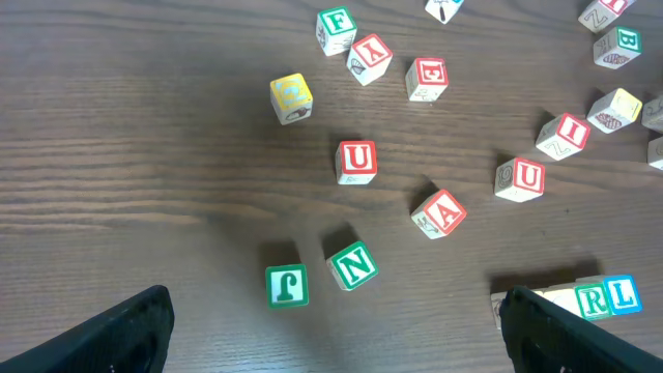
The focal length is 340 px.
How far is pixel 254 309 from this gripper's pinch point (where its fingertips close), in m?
0.199

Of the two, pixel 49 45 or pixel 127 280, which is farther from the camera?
pixel 49 45

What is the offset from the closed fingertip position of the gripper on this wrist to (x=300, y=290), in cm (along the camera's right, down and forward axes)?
(-2.4, 4.4, 15.6)

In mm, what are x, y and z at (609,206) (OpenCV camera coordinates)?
(286, 20, 345)

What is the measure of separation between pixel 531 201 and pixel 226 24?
0.357 m

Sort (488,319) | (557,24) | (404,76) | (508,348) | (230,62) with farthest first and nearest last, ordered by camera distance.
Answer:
(557,24)
(404,76)
(230,62)
(488,319)
(508,348)

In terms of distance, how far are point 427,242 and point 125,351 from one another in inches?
10.44

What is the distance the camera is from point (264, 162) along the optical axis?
0.307 metres

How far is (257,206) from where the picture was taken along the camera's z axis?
0.295 metres

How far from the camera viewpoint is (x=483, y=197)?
0.328m

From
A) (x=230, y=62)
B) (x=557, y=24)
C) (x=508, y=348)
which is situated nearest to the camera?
(x=508, y=348)

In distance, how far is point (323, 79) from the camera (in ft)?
1.112

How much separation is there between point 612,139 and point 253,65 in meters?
0.397

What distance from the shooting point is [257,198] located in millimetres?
297

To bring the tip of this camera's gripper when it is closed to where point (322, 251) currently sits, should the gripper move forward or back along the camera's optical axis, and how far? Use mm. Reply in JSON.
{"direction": "forward", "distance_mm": 197}

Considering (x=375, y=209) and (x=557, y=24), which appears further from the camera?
(x=557, y=24)

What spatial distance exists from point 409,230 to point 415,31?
22.3 cm

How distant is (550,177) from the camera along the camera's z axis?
34.5cm

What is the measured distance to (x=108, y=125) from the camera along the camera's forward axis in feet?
0.972

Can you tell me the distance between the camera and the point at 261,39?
1.123ft

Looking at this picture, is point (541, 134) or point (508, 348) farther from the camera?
point (541, 134)

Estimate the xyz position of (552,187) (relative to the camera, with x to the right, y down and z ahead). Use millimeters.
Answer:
(224, 0, 342)

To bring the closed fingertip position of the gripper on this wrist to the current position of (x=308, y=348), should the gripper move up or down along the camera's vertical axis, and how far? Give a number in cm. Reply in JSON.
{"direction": "down", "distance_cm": 9.6}

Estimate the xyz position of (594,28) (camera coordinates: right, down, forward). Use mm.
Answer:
(319, -194, 408)

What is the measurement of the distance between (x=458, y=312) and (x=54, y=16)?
466 mm

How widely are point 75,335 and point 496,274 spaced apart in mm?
319

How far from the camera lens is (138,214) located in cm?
27.9
